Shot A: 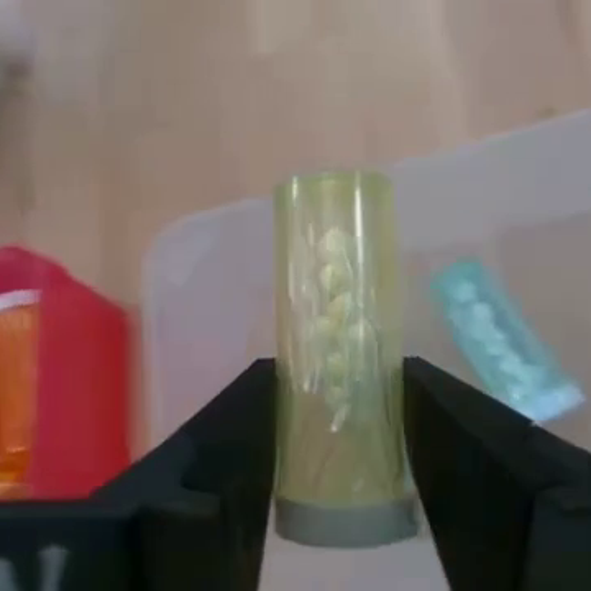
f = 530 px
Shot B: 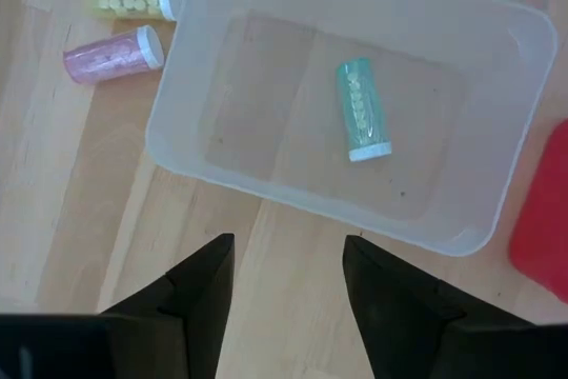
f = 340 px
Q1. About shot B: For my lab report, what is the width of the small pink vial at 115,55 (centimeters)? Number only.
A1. 2.6

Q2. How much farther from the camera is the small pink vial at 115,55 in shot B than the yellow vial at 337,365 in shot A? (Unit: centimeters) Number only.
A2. 13.5

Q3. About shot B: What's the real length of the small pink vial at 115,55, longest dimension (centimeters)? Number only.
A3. 6.7

